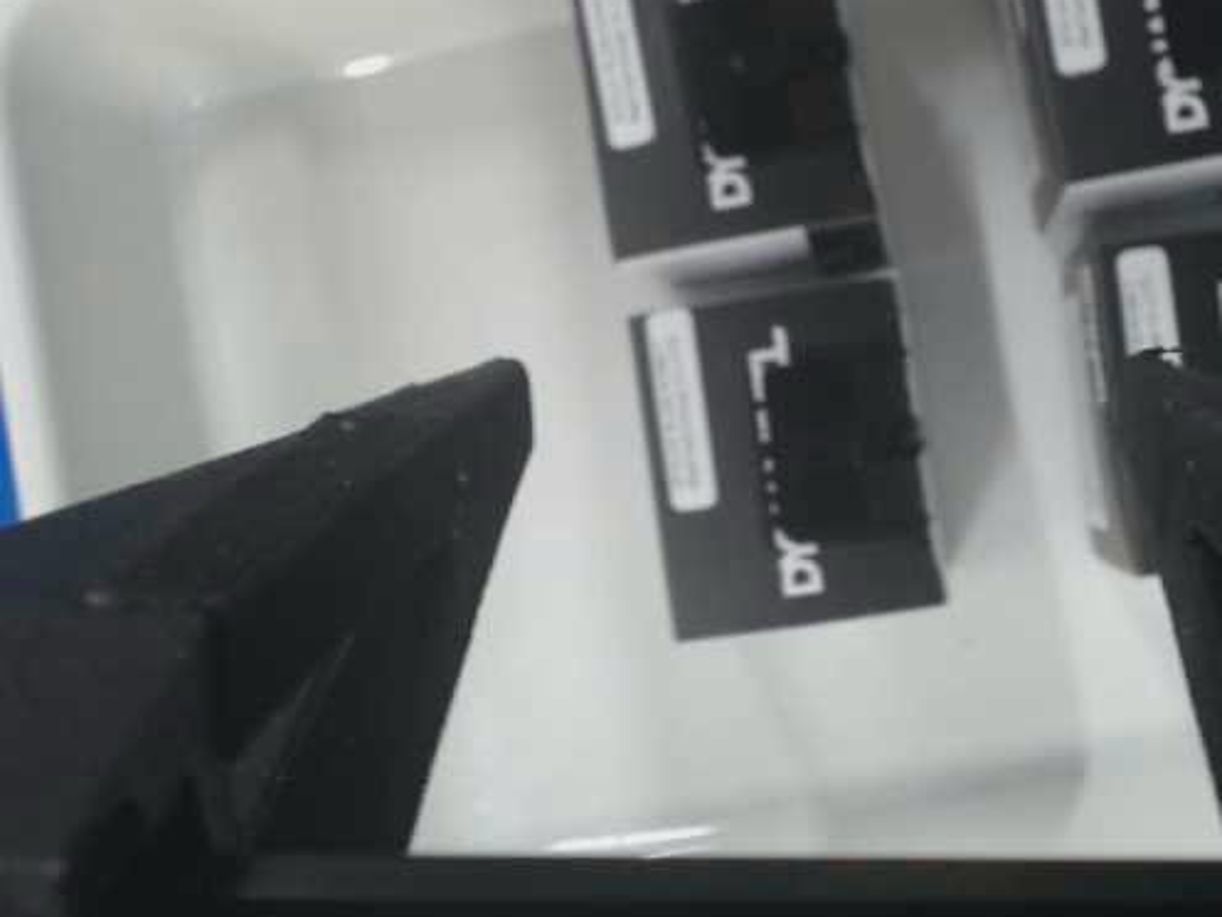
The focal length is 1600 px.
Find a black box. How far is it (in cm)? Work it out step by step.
Location: (715, 45)
Edge pixels: (597, 129), (852, 85)
Size in pixels = √((852 − 597)² + (129 − 85)²) = 259 px
Real size ≈ 4.6 cm
Distance = focal length × real size ÷ size in pixels = 1600 × 4.6 ÷ 259 = 28.4 cm
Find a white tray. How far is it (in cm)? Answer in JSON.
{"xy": [299, 176], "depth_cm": 34.4}
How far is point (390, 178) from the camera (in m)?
0.341
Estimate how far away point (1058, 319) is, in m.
0.325
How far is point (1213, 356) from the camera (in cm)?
27.4
